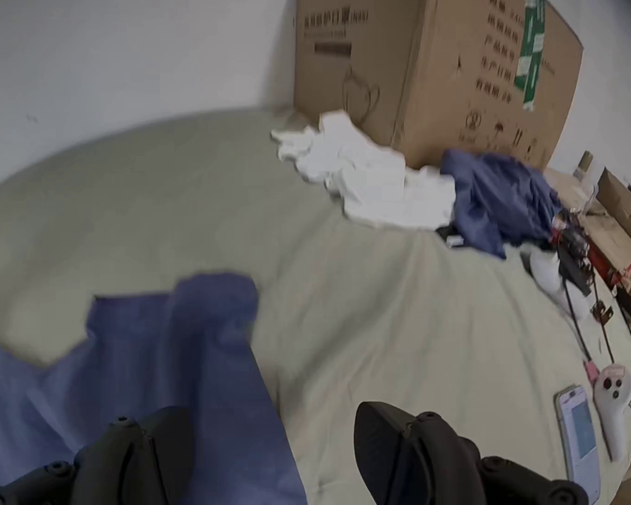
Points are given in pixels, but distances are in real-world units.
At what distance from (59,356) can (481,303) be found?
16.25 inches

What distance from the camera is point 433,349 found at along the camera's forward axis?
0.199 m

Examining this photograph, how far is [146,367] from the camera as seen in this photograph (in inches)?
5.85

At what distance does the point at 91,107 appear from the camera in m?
0.573

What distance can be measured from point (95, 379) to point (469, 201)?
463 millimetres

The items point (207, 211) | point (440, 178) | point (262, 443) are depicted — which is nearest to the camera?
point (262, 443)

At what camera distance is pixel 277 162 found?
42.9 cm

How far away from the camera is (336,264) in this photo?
0.844 ft

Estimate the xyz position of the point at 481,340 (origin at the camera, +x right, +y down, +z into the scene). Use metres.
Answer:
(0.160, 0.075, 0.210)

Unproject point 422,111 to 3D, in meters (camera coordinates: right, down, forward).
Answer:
(0.166, -0.215, 0.350)

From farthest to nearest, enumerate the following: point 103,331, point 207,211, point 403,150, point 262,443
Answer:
point 403,150, point 207,211, point 103,331, point 262,443

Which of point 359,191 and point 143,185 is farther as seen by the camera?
point 143,185

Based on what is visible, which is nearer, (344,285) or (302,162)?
(344,285)

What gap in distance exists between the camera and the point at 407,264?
0.272 meters

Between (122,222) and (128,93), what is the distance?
0.675 metres

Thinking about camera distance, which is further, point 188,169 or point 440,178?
point 188,169

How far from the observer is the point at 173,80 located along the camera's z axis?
648mm

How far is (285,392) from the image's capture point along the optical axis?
15.8 centimetres

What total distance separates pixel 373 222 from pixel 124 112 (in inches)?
34.38

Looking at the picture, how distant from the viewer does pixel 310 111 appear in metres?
0.702

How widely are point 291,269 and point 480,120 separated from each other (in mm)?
421

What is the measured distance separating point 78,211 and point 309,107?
2.132 ft

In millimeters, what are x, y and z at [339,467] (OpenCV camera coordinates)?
(19, 129, 125)
